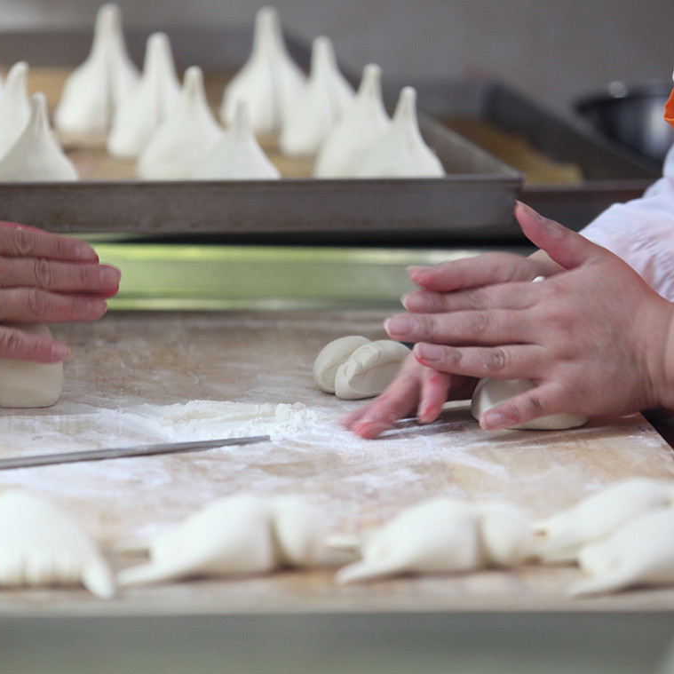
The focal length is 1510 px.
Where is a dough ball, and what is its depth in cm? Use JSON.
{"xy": [511, 390], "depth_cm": 88.2}
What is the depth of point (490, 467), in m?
0.84
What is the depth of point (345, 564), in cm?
73.8
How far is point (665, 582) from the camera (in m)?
0.73
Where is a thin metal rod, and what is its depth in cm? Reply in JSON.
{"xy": [87, 455], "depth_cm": 83.2}
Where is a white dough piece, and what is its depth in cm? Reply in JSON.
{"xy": [232, 541], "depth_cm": 71.6}
